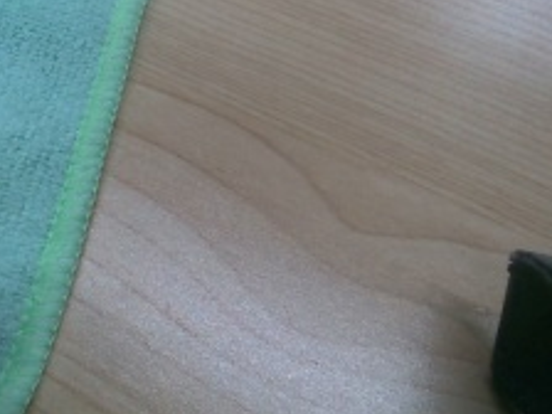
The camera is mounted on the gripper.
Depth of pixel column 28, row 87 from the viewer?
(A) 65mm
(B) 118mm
(B) 118mm
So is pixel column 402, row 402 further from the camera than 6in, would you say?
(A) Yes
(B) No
(B) No
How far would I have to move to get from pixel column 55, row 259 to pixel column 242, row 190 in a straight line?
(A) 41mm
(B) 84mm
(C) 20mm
(A) 41mm
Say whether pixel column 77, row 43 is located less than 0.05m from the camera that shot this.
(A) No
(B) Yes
(A) No
